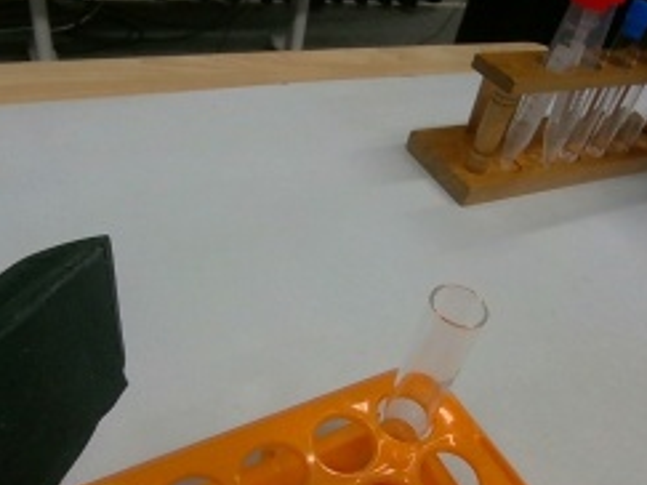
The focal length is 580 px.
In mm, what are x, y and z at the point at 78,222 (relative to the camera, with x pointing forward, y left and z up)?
(289, 120, 10)

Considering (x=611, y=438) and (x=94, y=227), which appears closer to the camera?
(x=611, y=438)

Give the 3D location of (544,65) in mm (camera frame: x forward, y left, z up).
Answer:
(328, -128, 103)

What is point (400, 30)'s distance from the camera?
7.833 ft

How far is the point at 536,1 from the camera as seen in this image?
1328 millimetres

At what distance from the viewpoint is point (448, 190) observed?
0.37 meters

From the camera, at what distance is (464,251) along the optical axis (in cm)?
32.3

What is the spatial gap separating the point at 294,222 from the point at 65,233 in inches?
4.47

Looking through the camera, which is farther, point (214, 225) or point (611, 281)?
point (611, 281)

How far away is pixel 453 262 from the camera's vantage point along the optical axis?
315 mm

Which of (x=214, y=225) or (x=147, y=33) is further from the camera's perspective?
(x=147, y=33)

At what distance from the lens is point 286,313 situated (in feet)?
0.88

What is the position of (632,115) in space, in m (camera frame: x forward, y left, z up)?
(0.465, -0.256, 0.105)

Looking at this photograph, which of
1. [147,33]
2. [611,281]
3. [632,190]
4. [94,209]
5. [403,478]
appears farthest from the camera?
[147,33]

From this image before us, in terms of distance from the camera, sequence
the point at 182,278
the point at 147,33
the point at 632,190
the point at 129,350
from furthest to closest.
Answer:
the point at 147,33
the point at 632,190
the point at 182,278
the point at 129,350

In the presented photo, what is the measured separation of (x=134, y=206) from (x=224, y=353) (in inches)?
4.15

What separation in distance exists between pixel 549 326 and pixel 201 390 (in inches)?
6.85

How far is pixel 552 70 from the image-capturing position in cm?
32.7

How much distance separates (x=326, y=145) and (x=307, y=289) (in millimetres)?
135

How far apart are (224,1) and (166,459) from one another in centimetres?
233.1

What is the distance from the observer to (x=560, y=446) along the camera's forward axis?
236 millimetres

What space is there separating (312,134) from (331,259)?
0.12m

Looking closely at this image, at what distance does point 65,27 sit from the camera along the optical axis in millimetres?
1833
